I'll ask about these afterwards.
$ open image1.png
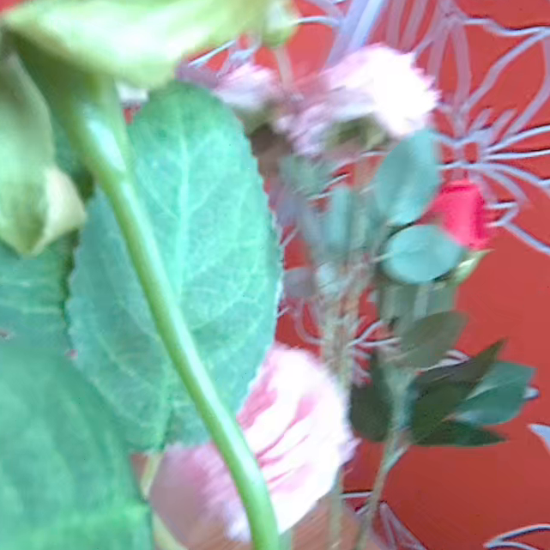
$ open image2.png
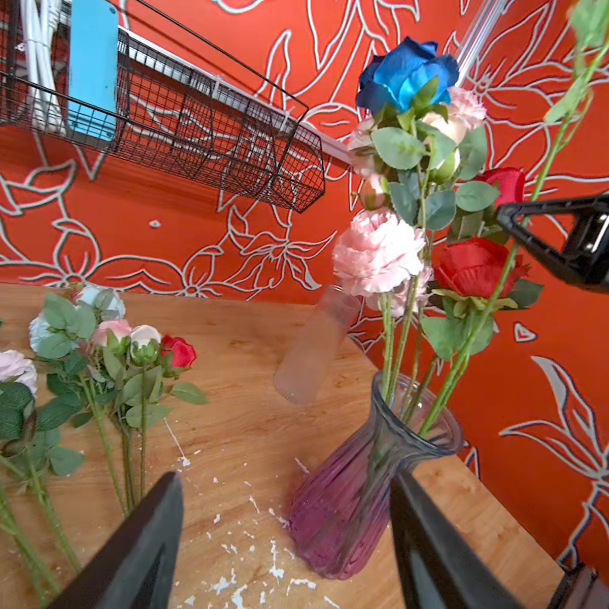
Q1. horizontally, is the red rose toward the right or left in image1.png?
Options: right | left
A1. right

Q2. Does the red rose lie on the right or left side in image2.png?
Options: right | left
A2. left

